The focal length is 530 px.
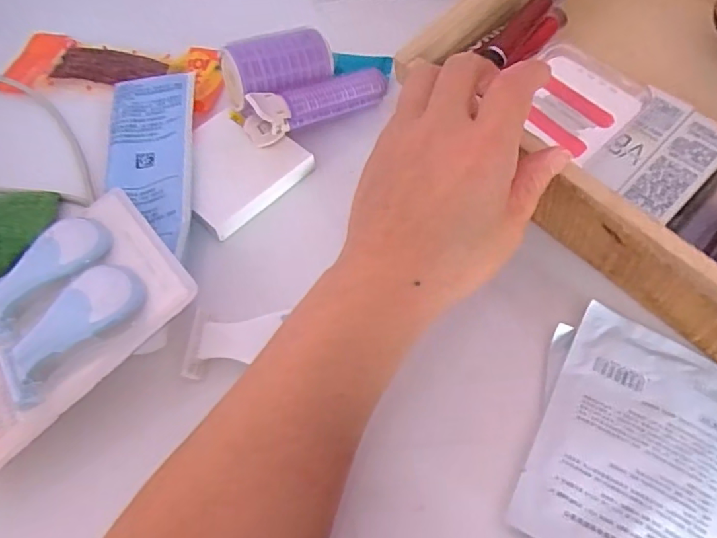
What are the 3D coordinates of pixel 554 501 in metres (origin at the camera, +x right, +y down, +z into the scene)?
(0.091, 0.108, 0.249)

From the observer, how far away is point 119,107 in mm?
359

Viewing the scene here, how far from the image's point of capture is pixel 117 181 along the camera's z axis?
32.7 cm

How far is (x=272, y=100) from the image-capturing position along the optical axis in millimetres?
343

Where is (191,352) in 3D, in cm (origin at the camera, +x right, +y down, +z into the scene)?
(-8.9, 4.5, 28.3)

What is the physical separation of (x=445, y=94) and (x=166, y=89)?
214mm

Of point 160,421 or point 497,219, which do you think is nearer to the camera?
point 497,219

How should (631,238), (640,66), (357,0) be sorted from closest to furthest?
(631,238)
(640,66)
(357,0)

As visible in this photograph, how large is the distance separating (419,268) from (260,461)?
10.0cm

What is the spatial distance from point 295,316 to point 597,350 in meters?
0.17

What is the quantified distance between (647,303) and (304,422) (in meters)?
0.21

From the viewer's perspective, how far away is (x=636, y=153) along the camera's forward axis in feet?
1.02

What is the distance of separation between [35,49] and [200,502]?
397 millimetres

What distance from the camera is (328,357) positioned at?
0.22 m

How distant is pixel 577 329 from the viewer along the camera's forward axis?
29.3 cm

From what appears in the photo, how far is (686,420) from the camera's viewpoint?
0.27 m

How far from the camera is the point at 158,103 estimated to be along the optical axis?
36.1 centimetres

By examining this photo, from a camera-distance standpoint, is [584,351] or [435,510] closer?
[435,510]

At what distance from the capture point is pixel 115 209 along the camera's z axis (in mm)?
295

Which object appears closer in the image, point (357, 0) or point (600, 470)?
point (600, 470)

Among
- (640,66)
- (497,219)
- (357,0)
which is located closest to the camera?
(497,219)

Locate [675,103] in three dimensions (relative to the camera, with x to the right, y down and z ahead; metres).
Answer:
(0.186, -0.097, 0.317)

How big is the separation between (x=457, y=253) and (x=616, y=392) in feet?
0.40
